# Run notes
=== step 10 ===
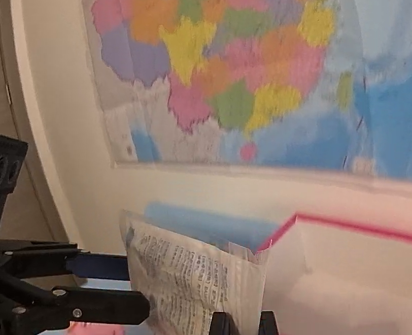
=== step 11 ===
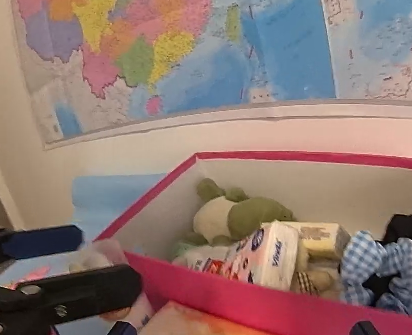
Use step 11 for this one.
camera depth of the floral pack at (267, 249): 200 millimeters.
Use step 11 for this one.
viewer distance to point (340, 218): 308 millimeters.
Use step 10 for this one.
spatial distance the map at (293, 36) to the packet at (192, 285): 335 millimeters.
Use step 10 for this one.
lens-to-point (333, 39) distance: 324 millimeters.
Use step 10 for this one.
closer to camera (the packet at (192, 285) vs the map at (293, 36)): The packet.
